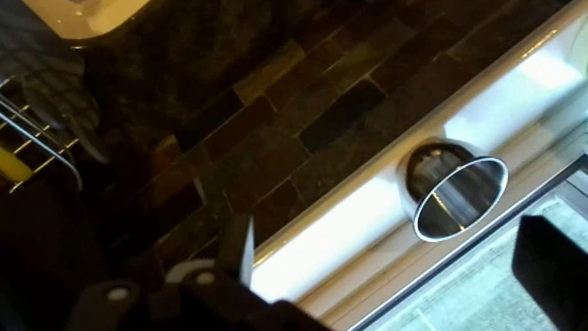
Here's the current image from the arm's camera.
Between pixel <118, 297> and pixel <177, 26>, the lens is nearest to pixel <118, 297>.
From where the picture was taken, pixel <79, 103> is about 21 inches away.
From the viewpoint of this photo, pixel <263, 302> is 4 inches away.
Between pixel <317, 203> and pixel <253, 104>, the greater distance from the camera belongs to pixel <253, 104>.
